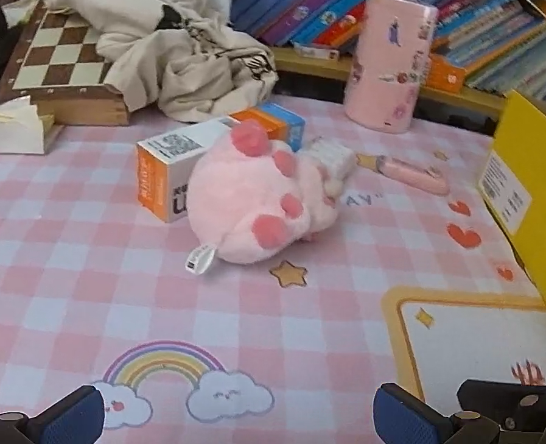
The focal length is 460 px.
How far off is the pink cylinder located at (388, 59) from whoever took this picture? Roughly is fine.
About 0.48 metres
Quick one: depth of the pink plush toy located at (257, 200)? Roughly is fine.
About 0.27 metres
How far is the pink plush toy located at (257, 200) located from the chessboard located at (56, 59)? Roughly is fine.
About 0.32 metres
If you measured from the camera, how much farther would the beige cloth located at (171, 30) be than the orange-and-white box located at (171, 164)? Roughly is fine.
About 0.13 metres
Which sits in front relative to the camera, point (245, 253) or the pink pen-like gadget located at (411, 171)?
Point (245, 253)
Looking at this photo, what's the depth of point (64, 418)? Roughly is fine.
About 0.10 metres
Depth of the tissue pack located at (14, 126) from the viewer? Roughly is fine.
About 0.38 metres
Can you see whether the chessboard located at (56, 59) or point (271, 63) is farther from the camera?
Point (271, 63)
